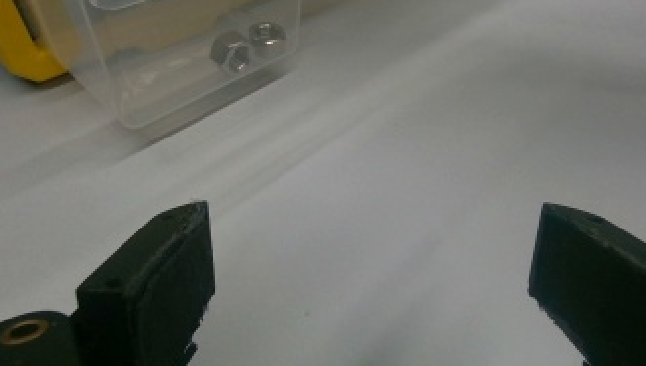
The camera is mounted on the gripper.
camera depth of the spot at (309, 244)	210 millimetres
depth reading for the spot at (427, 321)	189 millimetres
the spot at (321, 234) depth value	215 millimetres
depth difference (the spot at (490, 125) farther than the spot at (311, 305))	92 millimetres
